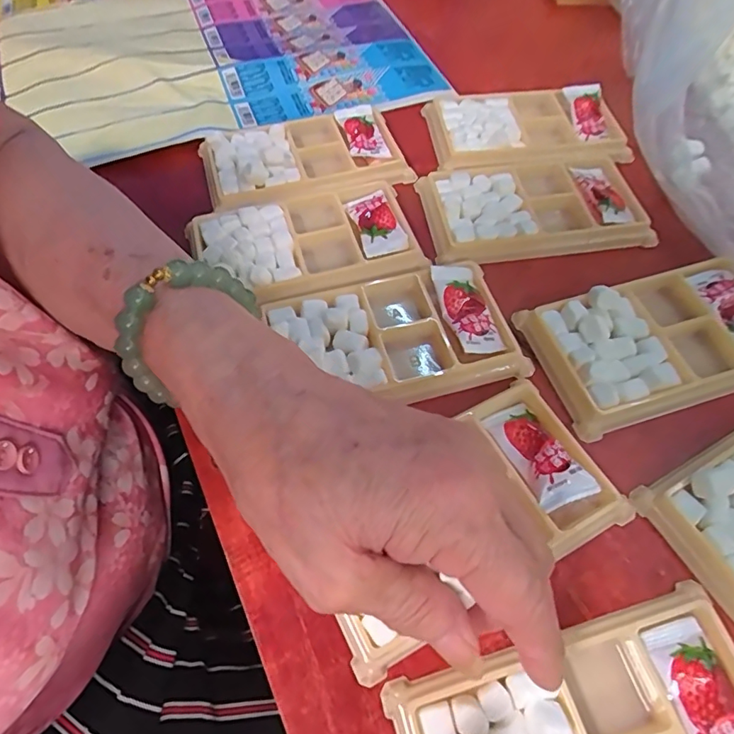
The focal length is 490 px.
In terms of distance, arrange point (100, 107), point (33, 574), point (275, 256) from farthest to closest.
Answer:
point (100, 107), point (275, 256), point (33, 574)

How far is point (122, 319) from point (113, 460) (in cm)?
16.9

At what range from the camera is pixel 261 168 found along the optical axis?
0.32 m

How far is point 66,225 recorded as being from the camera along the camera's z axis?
0.681 ft

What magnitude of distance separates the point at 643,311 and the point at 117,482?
324mm

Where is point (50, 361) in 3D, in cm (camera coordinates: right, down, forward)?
(-15.6, -0.3, 24.0)

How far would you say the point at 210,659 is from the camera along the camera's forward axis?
356 mm

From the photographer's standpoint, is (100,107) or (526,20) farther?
(526,20)

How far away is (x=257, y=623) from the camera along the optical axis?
200 millimetres

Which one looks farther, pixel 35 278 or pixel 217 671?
pixel 217 671

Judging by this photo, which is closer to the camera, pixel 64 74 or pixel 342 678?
pixel 342 678

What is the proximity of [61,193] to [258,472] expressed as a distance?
16.8 cm

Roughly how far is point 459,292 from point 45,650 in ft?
0.87

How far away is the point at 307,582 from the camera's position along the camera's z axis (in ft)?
0.46

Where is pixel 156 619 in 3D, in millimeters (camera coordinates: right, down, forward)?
(-144, 173, 334)

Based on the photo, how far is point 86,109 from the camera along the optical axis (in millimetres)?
382

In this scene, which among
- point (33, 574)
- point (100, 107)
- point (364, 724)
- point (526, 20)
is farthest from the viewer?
point (526, 20)

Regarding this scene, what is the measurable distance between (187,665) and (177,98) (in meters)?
0.42

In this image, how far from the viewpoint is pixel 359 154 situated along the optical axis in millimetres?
340

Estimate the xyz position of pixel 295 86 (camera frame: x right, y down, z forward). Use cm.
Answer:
(-5.8, -22.7, 39.5)

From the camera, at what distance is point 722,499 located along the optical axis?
0.21 m

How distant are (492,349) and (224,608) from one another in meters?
0.32

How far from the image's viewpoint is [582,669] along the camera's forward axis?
0.19 metres
